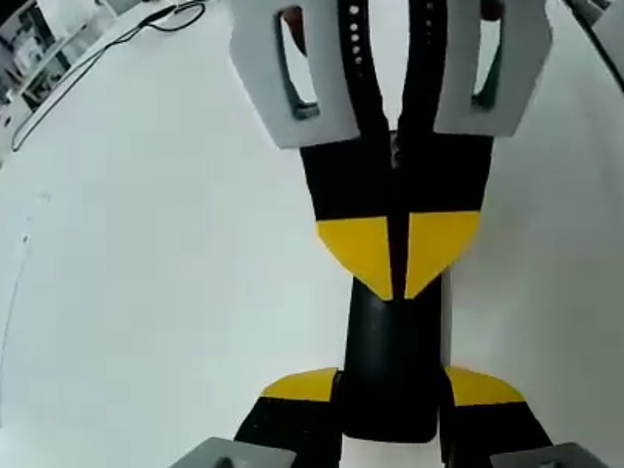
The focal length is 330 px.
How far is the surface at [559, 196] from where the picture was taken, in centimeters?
Approx. 13.8 cm.
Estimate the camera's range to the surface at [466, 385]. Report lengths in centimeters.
Approx. 8.7 cm.
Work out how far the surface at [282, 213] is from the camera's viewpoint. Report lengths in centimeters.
Approx. 18.8 cm.
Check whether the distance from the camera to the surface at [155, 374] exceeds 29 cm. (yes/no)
No.
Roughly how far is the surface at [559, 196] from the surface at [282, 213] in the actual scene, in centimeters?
Approx. 15.7 cm.
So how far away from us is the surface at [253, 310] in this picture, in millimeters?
Approx. 166 mm.
